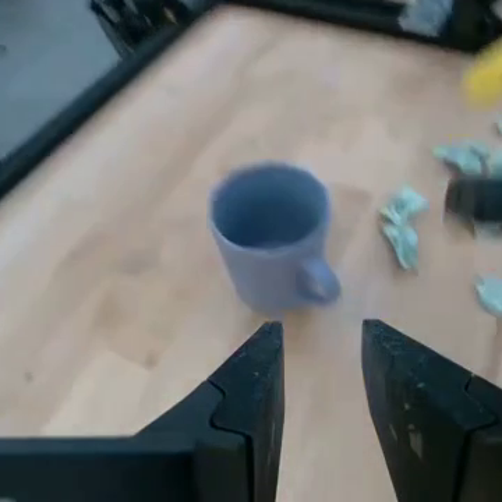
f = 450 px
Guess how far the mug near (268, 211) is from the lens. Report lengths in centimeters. 37.2 centimeters
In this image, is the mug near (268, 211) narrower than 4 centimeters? nope
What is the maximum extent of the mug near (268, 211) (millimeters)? 119 millimeters
